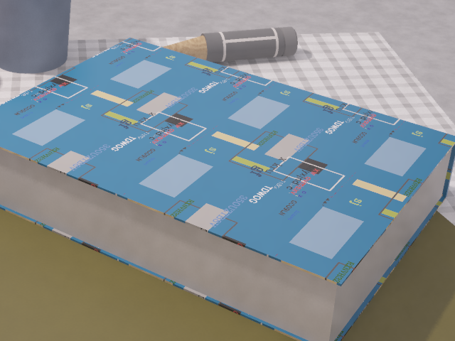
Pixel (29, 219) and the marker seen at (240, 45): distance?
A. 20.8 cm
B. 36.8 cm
A
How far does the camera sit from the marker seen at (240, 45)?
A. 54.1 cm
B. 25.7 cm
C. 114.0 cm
A
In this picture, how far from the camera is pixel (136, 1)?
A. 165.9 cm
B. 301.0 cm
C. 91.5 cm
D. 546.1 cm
B
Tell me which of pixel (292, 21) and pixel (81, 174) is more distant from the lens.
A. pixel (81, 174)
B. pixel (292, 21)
B
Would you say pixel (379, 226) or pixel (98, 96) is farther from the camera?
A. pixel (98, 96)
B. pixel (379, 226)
A
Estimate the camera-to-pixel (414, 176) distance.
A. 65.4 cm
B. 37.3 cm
B
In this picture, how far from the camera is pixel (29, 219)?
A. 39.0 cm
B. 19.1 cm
A
